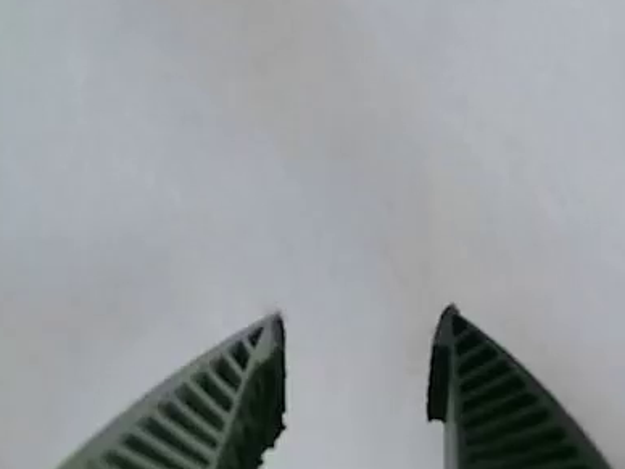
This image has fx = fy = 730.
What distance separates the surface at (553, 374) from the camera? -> 22.8 cm
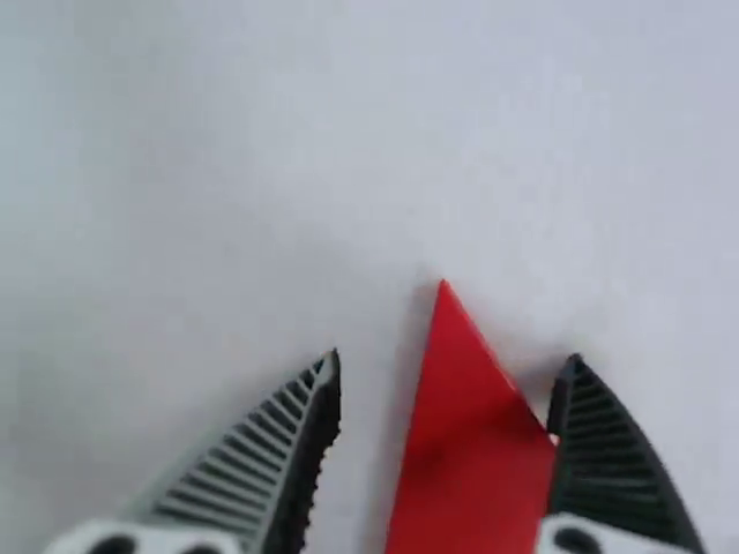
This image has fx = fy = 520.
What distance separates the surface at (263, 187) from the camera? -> 12.5 cm
